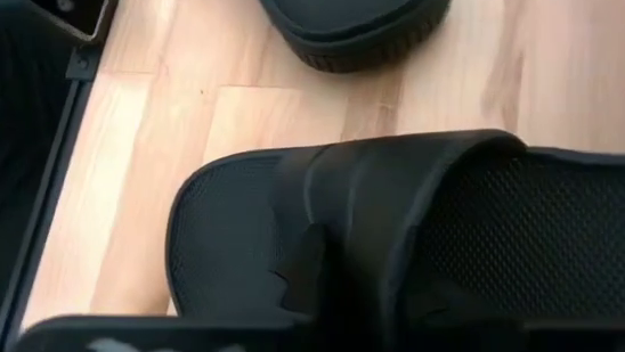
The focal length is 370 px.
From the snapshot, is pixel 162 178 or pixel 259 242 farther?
pixel 162 178

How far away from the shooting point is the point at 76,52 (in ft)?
0.72

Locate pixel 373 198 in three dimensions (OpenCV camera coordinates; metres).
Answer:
(0.015, 0.005, 0.089)

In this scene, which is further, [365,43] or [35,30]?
[35,30]

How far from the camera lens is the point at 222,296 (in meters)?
0.15

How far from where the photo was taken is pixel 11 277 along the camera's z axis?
20.6 cm

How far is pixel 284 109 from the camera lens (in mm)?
178

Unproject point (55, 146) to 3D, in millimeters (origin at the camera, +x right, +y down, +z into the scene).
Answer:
(-157, -18, 218)

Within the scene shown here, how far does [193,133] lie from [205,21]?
66mm

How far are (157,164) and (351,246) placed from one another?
141mm

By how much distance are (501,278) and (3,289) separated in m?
0.26

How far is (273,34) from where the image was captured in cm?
18.9

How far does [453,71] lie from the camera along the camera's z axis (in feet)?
0.53

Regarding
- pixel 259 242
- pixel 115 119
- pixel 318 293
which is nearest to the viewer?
pixel 318 293

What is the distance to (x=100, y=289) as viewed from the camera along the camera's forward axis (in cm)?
18.6

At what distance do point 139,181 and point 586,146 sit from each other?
0.20m

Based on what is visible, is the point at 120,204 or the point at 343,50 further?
the point at 120,204

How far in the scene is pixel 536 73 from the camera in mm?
151

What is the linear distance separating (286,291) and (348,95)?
0.12m

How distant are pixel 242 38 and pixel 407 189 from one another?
14.6 centimetres

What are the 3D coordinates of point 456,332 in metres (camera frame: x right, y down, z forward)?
(0.019, 0.021, 0.049)

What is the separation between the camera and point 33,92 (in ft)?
1.63

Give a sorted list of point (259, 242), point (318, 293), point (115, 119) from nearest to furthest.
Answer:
1. point (318, 293)
2. point (259, 242)
3. point (115, 119)
